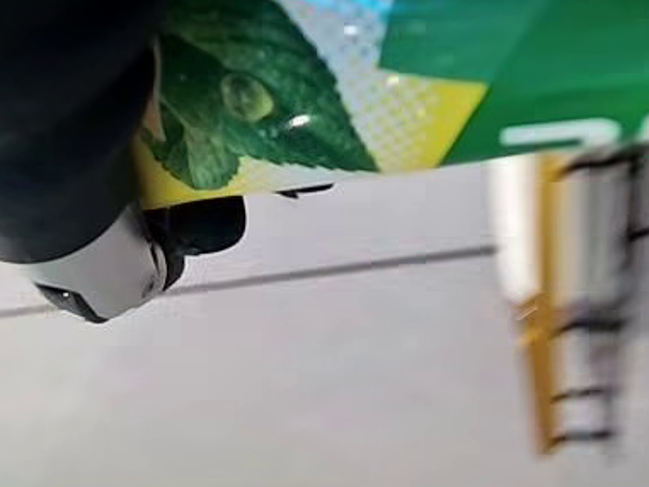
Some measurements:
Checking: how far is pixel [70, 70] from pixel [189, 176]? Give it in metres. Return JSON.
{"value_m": 0.027}

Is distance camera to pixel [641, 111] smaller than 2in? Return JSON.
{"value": false}

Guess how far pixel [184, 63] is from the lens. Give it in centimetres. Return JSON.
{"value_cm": 7.4}

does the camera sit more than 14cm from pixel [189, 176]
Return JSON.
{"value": false}

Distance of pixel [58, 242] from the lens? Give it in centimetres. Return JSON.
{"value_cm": 7.4}

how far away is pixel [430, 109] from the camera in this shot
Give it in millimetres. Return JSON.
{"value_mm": 71}

